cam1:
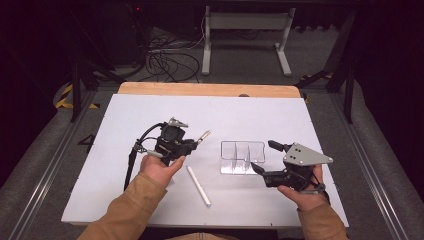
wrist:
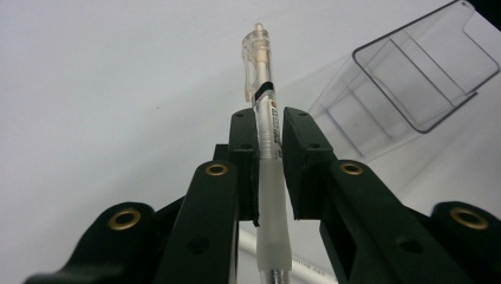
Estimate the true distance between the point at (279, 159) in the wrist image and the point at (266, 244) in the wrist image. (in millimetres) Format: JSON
{"result_mm": 35}
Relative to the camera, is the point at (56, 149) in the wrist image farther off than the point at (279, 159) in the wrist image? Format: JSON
{"result": true}
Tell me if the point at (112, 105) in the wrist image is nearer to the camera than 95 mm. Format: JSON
{"result": false}
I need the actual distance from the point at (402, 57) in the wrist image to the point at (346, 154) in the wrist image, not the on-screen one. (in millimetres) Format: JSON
{"result_mm": 159}
